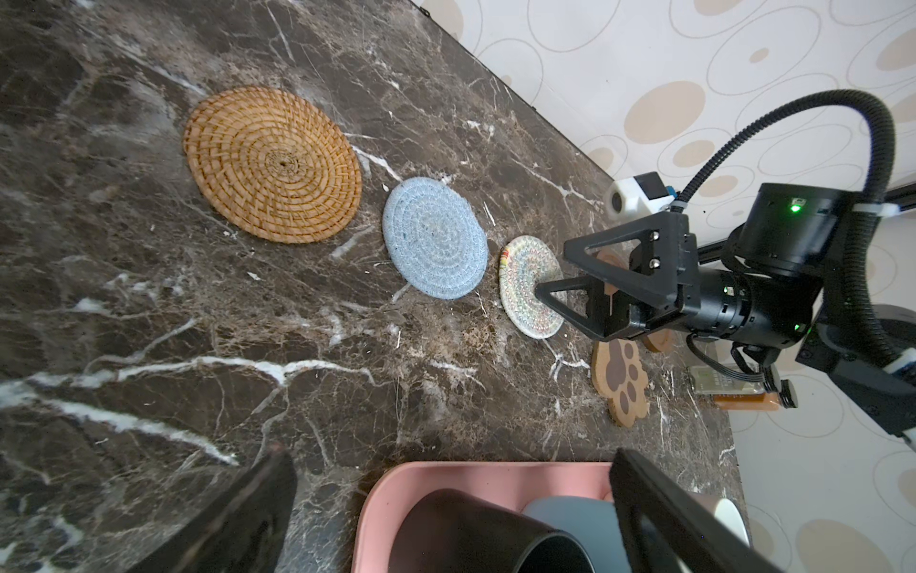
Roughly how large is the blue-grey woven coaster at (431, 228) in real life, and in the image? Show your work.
True span ≈ 10.5 cm
Edge pixels: (404, 181), (463, 295)
Span in the image = sqrt((463 - 404)^2 + (295 - 181)^2) = 128 px
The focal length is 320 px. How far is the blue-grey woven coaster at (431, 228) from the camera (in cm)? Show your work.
Distance = focal length * true span / span in the image = 320 * 10.5 / 128 = 26.2 cm
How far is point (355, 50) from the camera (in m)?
0.28
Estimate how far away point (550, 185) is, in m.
0.42
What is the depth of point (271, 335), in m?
0.20
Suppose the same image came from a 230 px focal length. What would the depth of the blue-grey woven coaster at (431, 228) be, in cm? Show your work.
Distance = focal length * true span / span in the image = 230 * 10.5 / 128 = 18.9 cm
